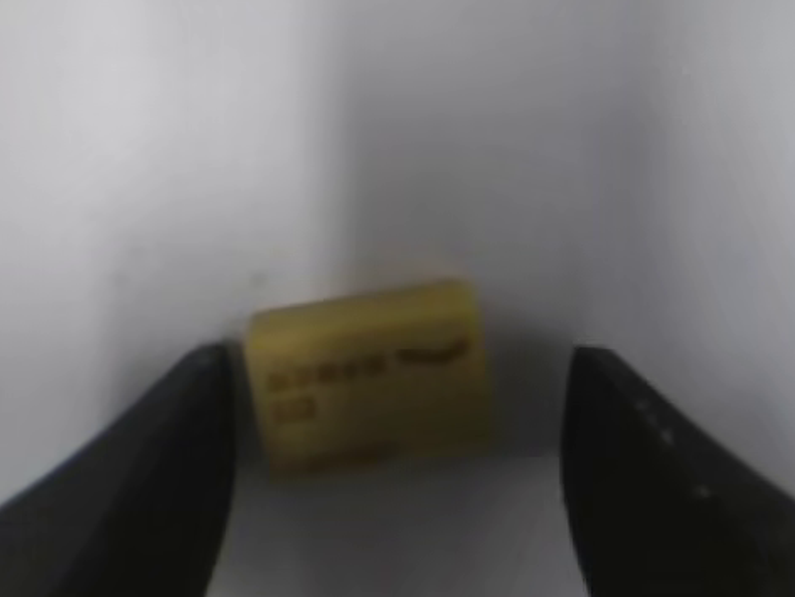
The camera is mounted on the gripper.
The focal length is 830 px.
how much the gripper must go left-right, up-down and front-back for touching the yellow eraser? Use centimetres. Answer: left 0.4, up 0.6, back 0.2
